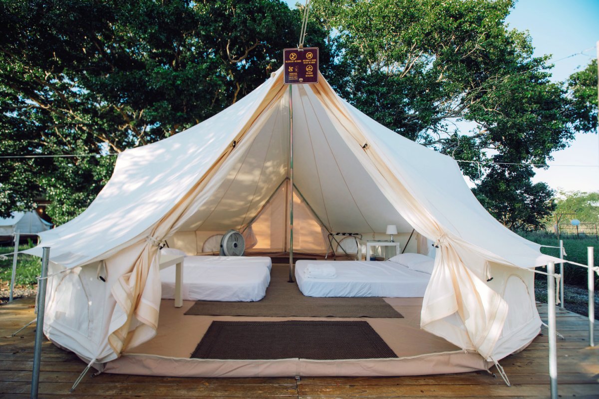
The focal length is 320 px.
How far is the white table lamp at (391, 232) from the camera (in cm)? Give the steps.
Edge pixels: (392, 224), (392, 242)
True size ≈ 33.5 cm
Apparent size = 242 - 224 = 18 px
Distance = focal length · true size / apparent size = 320 · 33.5 / 18 = 595.6 cm
